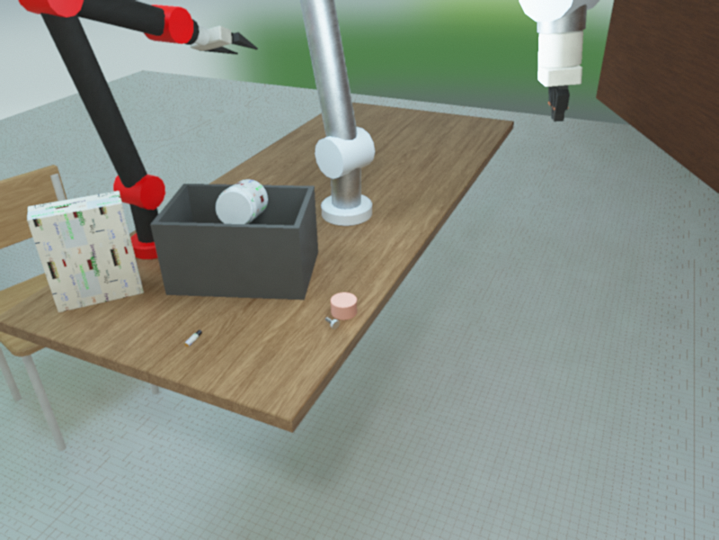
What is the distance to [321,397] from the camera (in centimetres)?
239.8

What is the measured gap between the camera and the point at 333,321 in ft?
3.93

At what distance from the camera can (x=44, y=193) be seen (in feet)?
7.30

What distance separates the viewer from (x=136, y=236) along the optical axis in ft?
4.84

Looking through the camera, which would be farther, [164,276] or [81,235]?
[164,276]

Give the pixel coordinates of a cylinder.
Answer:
(343, 306)

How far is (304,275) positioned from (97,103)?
53.4cm

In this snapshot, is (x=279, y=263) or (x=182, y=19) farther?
(x=182, y=19)

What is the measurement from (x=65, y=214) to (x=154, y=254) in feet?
0.92

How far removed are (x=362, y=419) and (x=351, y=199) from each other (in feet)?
3.40

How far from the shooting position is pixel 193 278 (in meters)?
1.29

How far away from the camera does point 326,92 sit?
144.4cm

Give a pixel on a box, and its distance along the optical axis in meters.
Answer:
[85,250], 1.233 meters

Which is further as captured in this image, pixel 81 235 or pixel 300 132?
pixel 300 132

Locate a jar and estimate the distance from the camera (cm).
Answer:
(242, 202), 126.1 cm

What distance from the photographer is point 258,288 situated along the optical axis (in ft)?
4.23

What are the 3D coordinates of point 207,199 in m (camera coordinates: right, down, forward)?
(-0.347, -0.160, 1.404)

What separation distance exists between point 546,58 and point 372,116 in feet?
4.35

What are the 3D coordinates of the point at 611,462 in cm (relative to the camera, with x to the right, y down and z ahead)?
(85.9, 65.4, 210.4)

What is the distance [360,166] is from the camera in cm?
153.7
